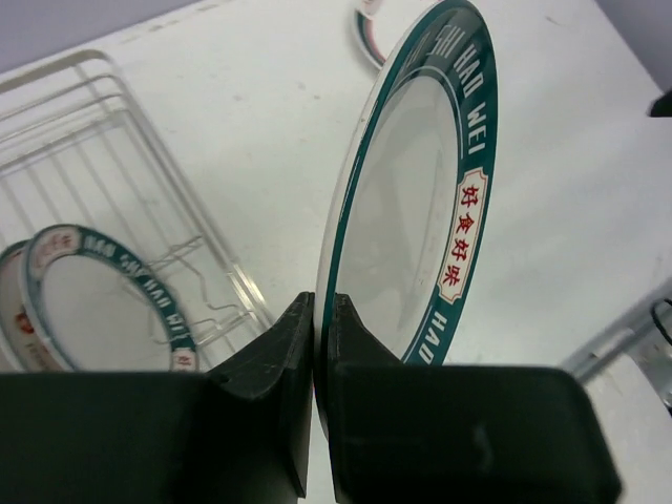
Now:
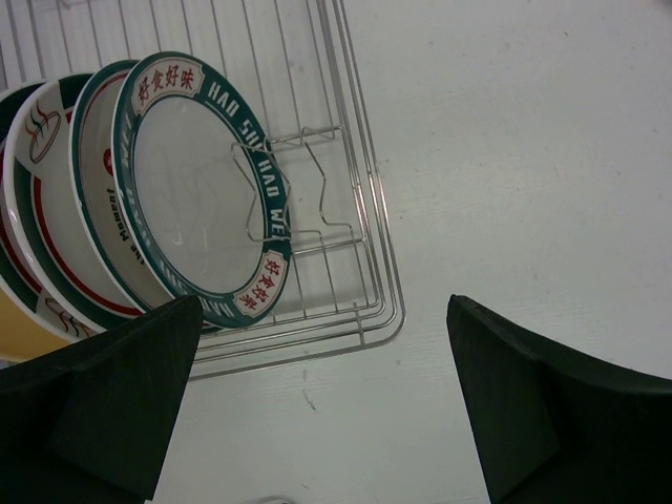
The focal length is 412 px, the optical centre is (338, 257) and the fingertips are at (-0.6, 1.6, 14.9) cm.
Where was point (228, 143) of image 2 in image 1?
[114, 277]
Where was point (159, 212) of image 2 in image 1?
[76, 347]
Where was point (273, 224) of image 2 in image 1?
[172, 327]
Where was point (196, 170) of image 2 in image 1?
[96, 306]
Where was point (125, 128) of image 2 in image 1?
[30, 293]
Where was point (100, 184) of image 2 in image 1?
[18, 342]
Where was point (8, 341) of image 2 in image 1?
out of view
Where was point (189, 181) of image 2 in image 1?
[92, 316]
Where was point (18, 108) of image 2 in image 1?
out of view
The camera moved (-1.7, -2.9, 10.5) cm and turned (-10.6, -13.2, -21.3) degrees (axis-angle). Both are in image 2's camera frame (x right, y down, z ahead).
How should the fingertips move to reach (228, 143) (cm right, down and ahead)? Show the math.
Same point in image 1: (114, 277)
Lens distortion: small, but the parallax is too slight for a reliable depth
Estimated depth ~ 34.4 cm
Right of the camera = (x - centre x) * depth / focal length = (228 - 338) * 34.4 / 412 = -9.2 cm
Down from the camera = (y - centre y) * depth / focal length = (143 - 257) * 34.4 / 412 = -9.5 cm
Offset = (right, down, depth) - fingertips = (-9.2, -9.5, 34.4) - (-0.6, 1.6, 14.9) = (-8.6, -11.1, 19.5) cm
Between the fingers? no
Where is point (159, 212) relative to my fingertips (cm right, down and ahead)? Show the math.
Same point in image 1: (76, 347)
Lens distortion: small, but the parallax is too slight for a reliable depth
Estimated depth ~ 24.9 cm
Right of the camera = (x - centre x) * depth / focal length = (159 - 338) * 24.9 / 412 = -10.8 cm
Down from the camera = (y - centre y) * depth / focal length = (212 - 257) * 24.9 / 412 = -2.7 cm
Offset = (right, down, depth) - fingertips = (-10.8, -2.7, 24.9) - (-0.6, 1.6, 14.9) = (-10.2, -4.3, 10.0) cm
Between the fingers? no
